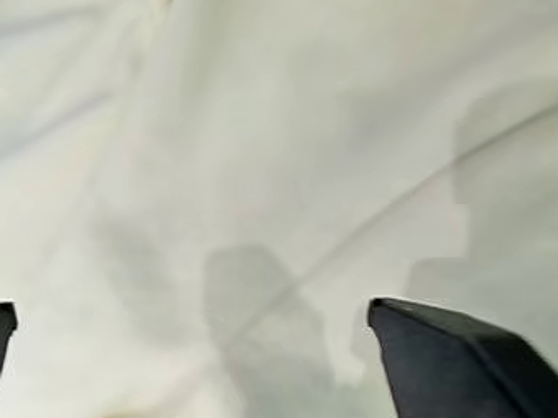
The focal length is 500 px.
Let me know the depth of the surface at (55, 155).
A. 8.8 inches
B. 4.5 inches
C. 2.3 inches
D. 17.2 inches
A. 8.8 inches
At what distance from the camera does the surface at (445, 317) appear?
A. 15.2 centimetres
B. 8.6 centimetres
B. 8.6 centimetres
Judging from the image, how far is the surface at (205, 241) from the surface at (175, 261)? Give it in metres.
0.013 metres
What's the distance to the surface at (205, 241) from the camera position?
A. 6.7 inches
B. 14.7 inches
A. 6.7 inches
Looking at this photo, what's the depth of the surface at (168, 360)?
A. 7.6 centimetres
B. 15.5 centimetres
B. 15.5 centimetres
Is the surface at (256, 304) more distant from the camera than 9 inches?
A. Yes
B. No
B. No
